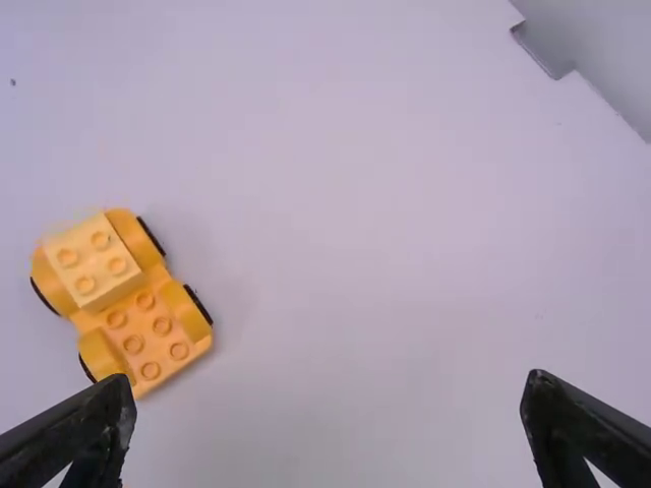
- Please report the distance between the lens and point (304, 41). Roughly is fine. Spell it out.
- Thirty-one centimetres.
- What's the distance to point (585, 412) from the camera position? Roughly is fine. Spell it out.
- Seven centimetres.
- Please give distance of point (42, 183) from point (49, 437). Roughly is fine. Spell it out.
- Twenty-two centimetres.
